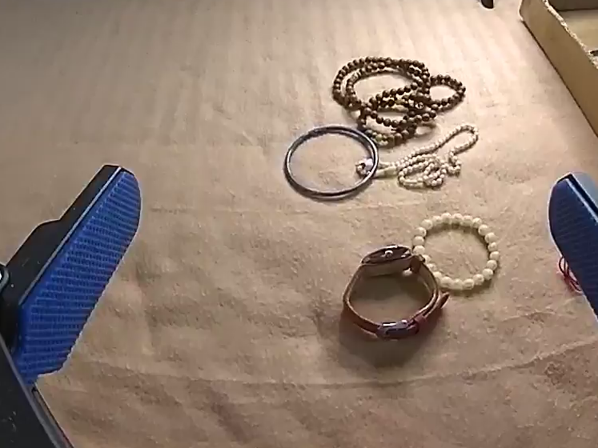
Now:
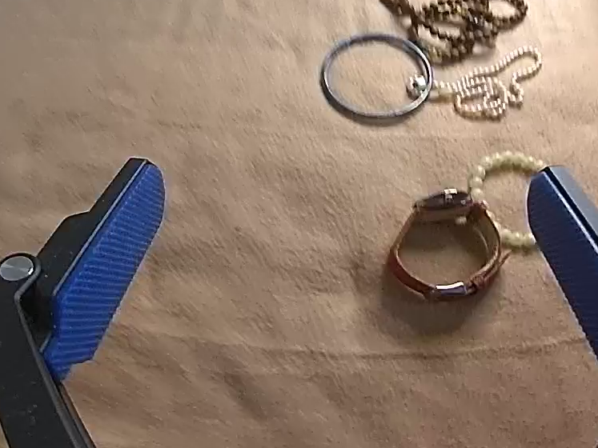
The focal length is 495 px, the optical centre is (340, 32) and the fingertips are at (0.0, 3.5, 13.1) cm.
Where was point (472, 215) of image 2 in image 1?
[414, 267]
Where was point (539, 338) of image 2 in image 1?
[484, 365]
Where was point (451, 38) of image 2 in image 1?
[395, 123]
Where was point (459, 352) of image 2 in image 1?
[410, 380]
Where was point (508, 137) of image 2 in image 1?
[447, 201]
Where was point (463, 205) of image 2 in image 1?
[403, 258]
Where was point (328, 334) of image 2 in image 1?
[297, 369]
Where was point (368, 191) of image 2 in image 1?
[326, 253]
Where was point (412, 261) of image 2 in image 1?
[364, 307]
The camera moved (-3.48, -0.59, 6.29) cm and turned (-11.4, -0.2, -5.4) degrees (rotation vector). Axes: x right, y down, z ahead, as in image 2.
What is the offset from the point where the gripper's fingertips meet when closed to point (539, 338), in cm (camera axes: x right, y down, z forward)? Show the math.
In image 1: (484, 365)
Lens distortion: too large to triangulate
Depth ≈ 20.8 cm
Right of the camera ≈ 10.5 cm
Down from the camera ≈ 16.1 cm
Offset = (right, down, depth) − fingertips = (10.5, 16.1, 20.8) − (0.0, 3.5, 13.1) = (10.5, 12.6, 7.7) cm
If I closed now, would that point be between the fingertips? no
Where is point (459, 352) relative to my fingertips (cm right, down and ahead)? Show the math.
In image 1: (410, 380)
Lens distortion: too large to triangulate
Depth ≈ 20.4 cm
Right of the camera ≈ 5.9 cm
Down from the camera ≈ 16.0 cm
Offset = (right, down, depth) − fingertips = (5.9, 16.0, 20.4) − (0.0, 3.5, 13.1) = (5.9, 12.5, 7.3) cm
If I closed now, would that point be between the fingertips? no
